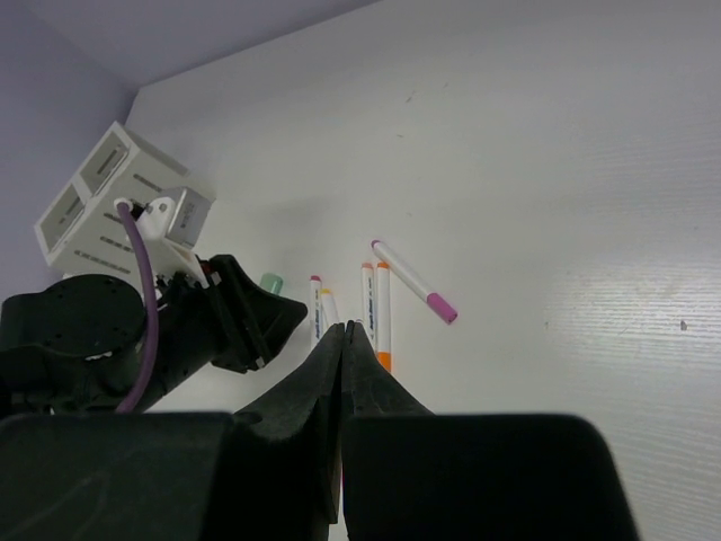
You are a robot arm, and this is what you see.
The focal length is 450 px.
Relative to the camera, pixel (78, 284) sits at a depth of 254mm.
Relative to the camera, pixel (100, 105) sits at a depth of 870mm.
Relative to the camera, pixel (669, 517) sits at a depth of 277mm.
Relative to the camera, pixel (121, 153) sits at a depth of 616mm.
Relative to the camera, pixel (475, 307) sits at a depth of 388mm.
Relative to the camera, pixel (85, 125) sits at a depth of 844mm.
